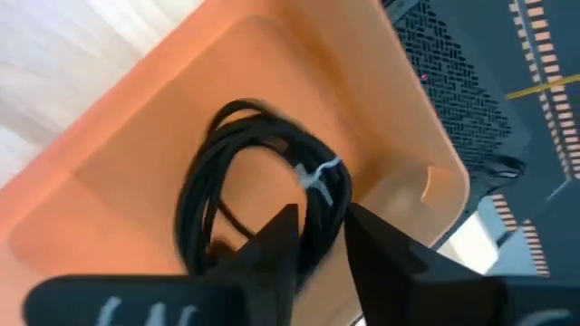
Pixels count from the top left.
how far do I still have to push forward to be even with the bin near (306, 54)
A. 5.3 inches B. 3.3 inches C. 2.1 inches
C
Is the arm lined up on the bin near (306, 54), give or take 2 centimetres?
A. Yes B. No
B
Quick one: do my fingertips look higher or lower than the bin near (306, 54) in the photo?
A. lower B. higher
A
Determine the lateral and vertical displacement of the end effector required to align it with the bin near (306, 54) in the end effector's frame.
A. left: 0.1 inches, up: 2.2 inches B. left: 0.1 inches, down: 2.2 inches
A
